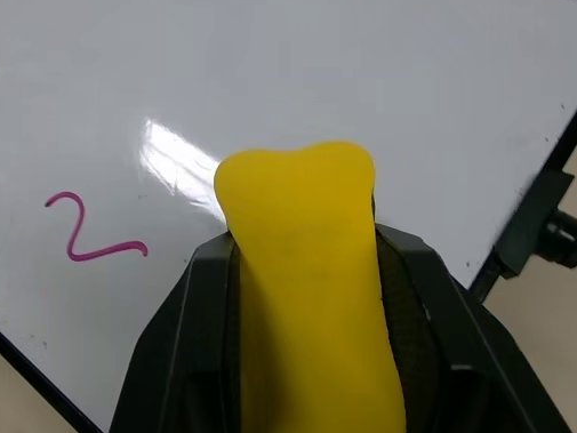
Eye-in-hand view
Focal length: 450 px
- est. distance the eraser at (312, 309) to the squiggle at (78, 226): 3.9 inches
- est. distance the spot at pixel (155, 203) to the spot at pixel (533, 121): 4.7 inches
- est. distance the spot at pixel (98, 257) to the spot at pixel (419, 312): 4.3 inches
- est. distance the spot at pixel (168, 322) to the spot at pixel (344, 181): 1.9 inches
